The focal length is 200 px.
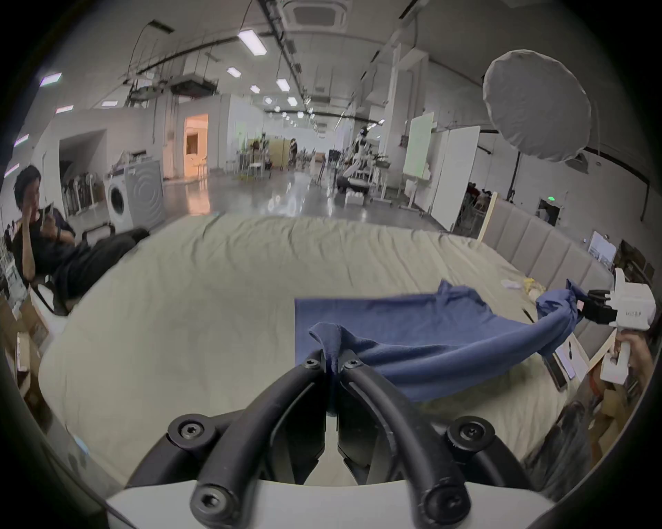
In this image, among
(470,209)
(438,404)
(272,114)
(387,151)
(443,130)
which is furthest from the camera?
(272,114)

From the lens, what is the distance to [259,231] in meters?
0.792

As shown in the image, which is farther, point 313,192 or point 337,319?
point 313,192

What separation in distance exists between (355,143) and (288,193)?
5.746ft

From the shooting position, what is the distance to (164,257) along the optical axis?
0.538 meters

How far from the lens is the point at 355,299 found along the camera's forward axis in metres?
0.498

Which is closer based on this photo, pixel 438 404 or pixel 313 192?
pixel 438 404

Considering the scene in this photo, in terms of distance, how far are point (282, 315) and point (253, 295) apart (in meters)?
0.100

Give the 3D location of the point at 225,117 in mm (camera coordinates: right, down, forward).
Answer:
(-3443, -4826, 4586)

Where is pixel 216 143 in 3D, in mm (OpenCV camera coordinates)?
(-3837, -4078, 4995)

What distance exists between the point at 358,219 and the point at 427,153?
6.863ft

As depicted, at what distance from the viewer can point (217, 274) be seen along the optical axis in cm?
50.8

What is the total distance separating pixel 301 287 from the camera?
20.26 inches

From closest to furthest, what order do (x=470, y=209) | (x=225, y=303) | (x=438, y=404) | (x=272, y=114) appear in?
(x=438, y=404)
(x=225, y=303)
(x=470, y=209)
(x=272, y=114)

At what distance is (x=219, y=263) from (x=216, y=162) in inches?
269.99

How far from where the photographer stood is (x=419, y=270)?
678 millimetres

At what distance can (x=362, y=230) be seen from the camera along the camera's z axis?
949 mm

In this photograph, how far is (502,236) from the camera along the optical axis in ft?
3.122

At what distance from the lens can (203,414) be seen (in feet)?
0.668

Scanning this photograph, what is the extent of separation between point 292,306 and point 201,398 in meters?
0.283

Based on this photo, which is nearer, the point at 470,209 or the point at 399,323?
the point at 399,323

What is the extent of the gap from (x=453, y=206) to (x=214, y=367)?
3304 millimetres

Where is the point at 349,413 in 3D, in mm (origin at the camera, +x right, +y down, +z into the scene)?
(8, 71, 76)
